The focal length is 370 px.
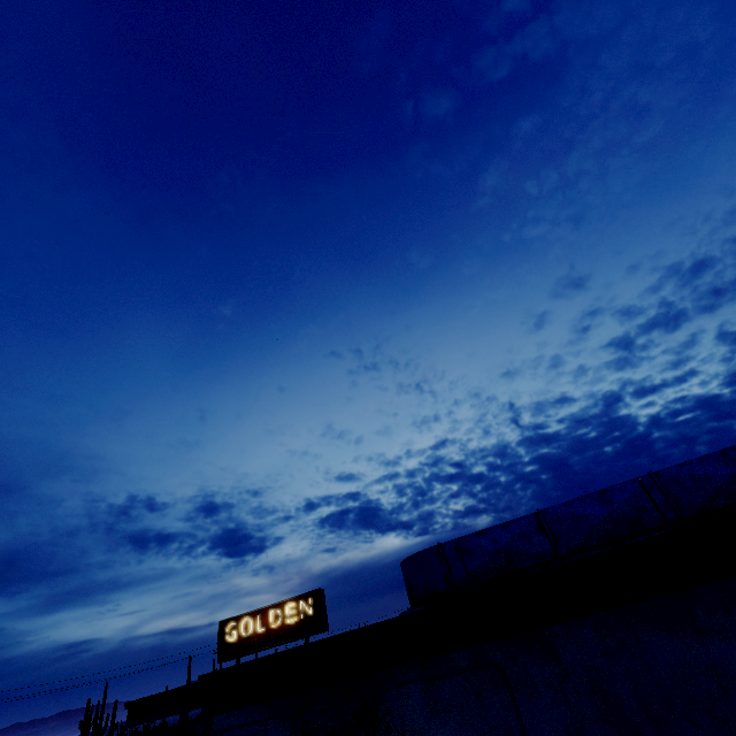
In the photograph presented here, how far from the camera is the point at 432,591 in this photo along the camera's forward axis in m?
3.48

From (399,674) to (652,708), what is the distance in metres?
1.39

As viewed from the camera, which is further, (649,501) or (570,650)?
(649,501)

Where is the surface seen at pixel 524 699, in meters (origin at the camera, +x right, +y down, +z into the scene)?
(0.90, 1.91, 2.12)

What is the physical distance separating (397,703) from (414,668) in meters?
0.22

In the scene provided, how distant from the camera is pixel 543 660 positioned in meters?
2.17

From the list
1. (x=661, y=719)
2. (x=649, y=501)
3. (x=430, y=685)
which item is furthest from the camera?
(x=649, y=501)

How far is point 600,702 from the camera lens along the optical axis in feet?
6.54

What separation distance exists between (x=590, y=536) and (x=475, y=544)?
982 mm

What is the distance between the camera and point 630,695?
1962 millimetres

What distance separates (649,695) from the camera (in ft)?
6.35

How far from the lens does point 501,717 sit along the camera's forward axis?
212 cm

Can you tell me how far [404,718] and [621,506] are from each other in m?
2.38

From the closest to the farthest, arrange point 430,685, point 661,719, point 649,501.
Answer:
point 661,719 < point 430,685 < point 649,501

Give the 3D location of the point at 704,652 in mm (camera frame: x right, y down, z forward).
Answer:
(1764, 1492, 1930)

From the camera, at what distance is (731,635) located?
6.30 ft

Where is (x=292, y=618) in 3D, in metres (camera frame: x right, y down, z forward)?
(-3.21, 10.67, 15.70)

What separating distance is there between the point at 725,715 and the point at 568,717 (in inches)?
28.1

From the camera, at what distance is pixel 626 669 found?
6.61 feet

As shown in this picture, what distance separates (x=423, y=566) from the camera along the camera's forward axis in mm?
3631

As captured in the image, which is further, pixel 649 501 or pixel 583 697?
pixel 649 501

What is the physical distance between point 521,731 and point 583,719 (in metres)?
0.34

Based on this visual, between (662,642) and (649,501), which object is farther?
(649,501)
